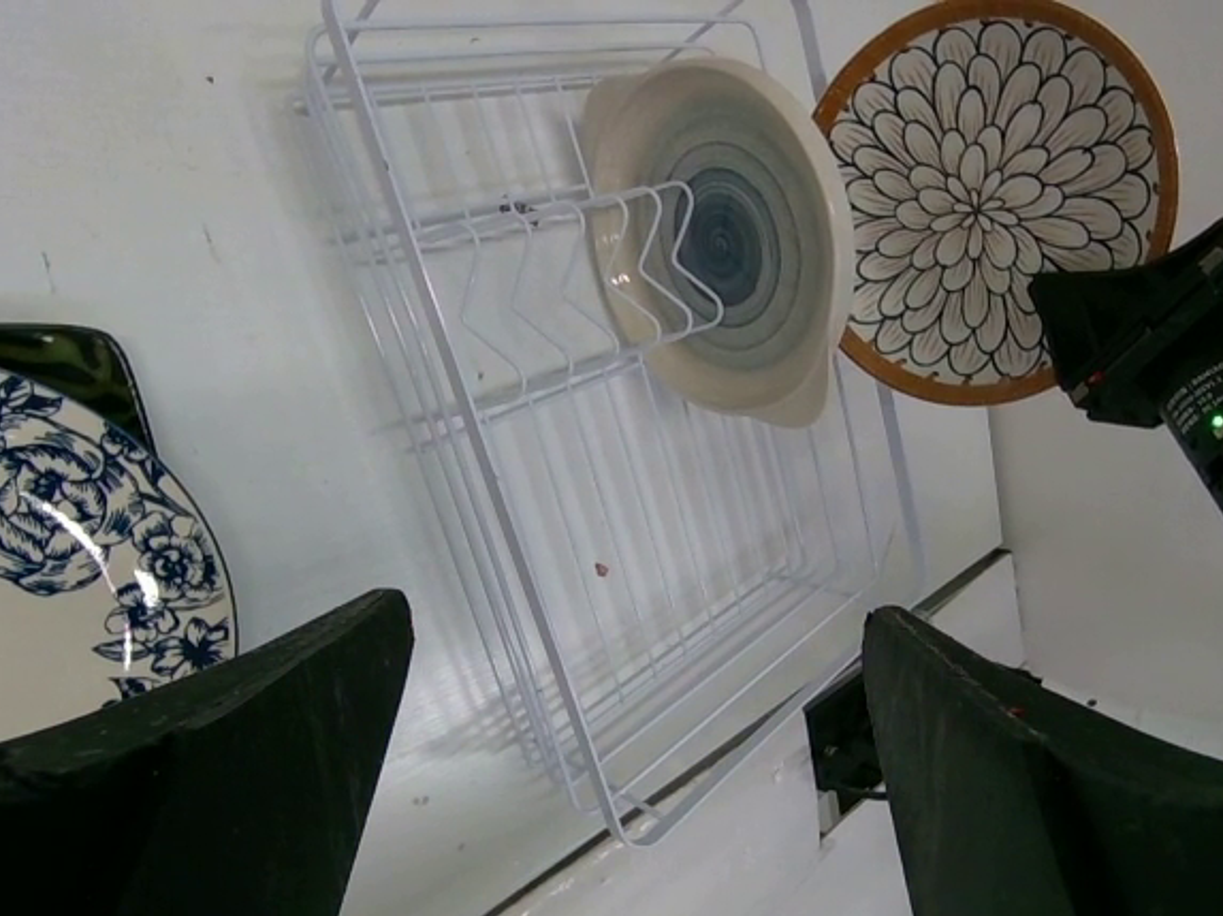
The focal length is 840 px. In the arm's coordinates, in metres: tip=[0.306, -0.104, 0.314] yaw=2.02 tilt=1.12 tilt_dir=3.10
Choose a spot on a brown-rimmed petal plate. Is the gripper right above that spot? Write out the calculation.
Brown-rimmed petal plate: at (991, 197)
Where the gripper would land: (207, 575)
Offset right in the image ~ 0.327 m
Offset up in the image ~ 0.199 m
Image right, in the arm's axes = (cos(yaw), sin(yaw)) = (cos(2.02), sin(2.02)) = (-0.434, 0.901)
Image up, in the arm's axes = (-sin(yaw), cos(yaw)) = (-0.901, -0.434)
Move = offset right * image right + offset up * image up = 0.327 * (-0.434, 0.901) + 0.199 * (-0.901, -0.434) = (-0.321, 0.208) m
Target = tip + move = (0.306, -0.104) + (-0.321, 0.208) = (-0.015, 0.104) m
Length of the move = sqrt((-0.321)**2 + 0.208**2) = 0.382 m
Lined up (within 0.02 m)? 0.382 >= 0.02, so no
